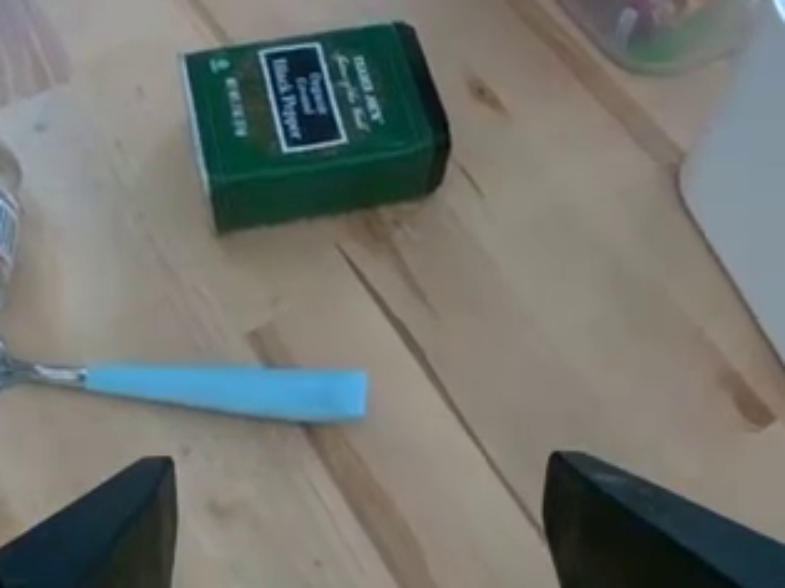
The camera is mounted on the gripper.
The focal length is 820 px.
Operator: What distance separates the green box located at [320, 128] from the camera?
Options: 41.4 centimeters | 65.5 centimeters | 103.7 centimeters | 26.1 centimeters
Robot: 26.1 centimeters
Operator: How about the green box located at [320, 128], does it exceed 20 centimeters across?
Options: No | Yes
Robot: No
